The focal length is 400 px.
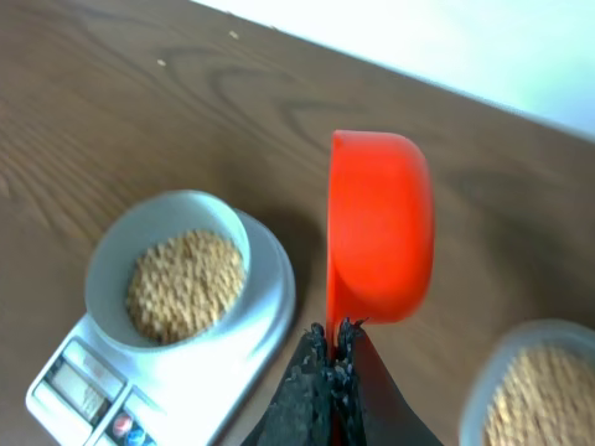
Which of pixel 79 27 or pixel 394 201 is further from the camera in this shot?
pixel 79 27

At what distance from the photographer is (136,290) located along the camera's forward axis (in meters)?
0.32

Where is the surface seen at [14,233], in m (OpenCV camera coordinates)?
(-0.293, 0.011, 0.434)

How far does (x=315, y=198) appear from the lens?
1.275 ft

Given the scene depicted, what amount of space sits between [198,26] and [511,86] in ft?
1.31

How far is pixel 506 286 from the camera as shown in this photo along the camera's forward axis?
0.32 m

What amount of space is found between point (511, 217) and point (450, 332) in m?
0.12

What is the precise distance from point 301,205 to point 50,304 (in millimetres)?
252

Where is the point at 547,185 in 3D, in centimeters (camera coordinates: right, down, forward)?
(22.9, -3.5, 35.2)

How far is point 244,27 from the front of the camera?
1.725 feet

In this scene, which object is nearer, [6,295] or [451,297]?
[451,297]

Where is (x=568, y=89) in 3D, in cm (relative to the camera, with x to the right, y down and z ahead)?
(24.1, -11.9, 34.0)

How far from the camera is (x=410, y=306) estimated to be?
10.0 centimetres

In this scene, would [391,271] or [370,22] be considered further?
[370,22]

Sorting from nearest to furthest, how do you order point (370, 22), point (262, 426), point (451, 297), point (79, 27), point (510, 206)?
point (262, 426) < point (451, 297) < point (510, 206) < point (370, 22) < point (79, 27)

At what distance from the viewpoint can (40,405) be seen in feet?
1.08

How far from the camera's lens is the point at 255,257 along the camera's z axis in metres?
0.32

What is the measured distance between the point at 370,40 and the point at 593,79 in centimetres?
22.0

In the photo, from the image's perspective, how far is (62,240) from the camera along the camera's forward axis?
1.370ft

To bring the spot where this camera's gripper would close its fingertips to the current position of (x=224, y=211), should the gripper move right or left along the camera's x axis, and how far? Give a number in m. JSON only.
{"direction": "left", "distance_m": 0.058}

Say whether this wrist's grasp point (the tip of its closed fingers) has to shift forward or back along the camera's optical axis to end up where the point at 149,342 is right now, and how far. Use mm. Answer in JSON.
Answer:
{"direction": "forward", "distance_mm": 198}

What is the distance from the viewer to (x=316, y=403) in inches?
2.62

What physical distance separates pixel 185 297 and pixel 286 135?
20.7 centimetres

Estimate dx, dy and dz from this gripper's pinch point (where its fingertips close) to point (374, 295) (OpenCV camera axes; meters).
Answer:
(0.013, -0.017, 0.003)

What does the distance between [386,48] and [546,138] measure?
0.620 feet

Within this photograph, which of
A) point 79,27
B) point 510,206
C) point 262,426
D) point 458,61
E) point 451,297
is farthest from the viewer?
point 79,27

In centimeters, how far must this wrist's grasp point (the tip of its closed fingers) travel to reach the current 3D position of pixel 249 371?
22.7
